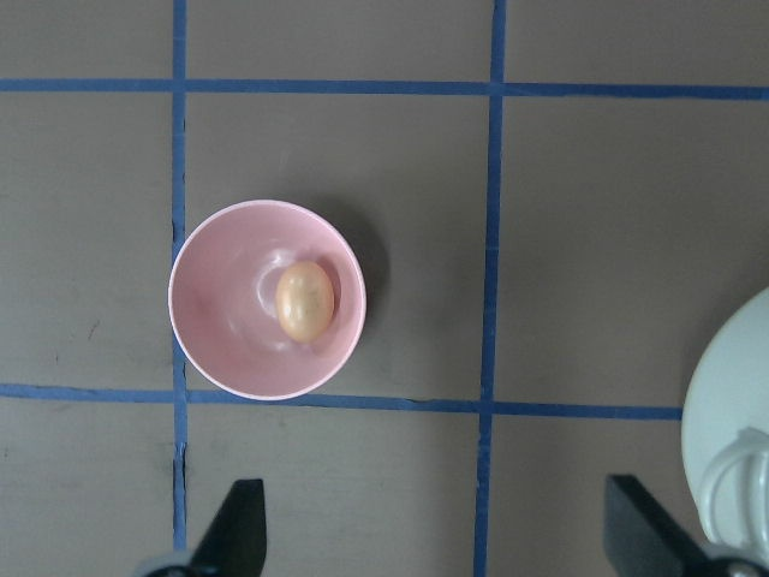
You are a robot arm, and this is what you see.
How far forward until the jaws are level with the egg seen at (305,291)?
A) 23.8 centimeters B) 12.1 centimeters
A) 23.8 centimeters
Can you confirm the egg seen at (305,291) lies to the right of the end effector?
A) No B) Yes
A) No
